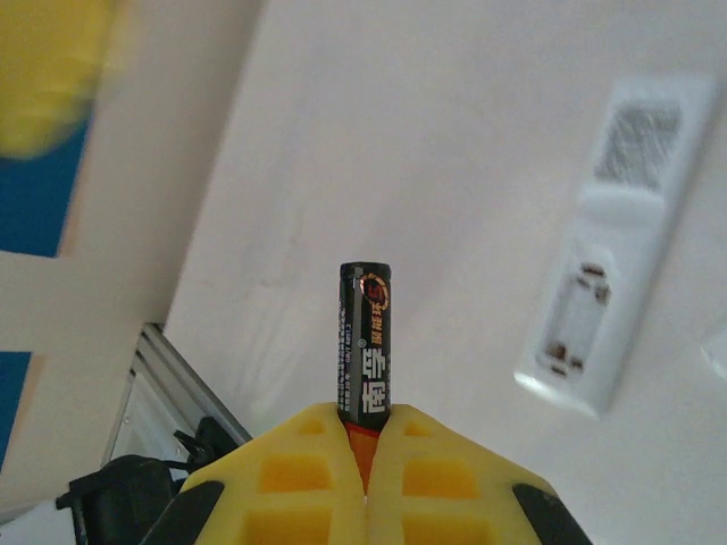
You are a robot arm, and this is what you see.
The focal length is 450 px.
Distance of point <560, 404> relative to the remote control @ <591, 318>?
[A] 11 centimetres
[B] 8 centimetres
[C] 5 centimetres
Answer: [C]
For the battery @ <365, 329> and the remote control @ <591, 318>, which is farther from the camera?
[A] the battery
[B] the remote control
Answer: [B]
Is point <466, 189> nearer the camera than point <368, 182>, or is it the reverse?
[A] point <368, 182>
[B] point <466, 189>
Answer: [B]
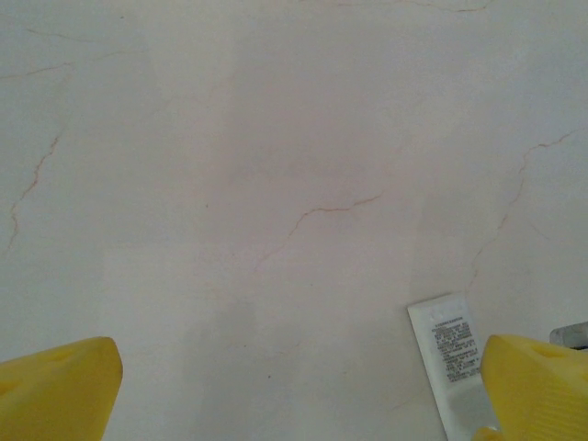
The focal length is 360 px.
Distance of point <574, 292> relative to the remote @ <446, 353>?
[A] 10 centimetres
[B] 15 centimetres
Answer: [B]
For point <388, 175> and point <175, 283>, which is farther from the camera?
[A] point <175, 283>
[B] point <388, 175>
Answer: [B]
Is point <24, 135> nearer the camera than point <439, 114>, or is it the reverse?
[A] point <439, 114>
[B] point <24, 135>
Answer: [B]
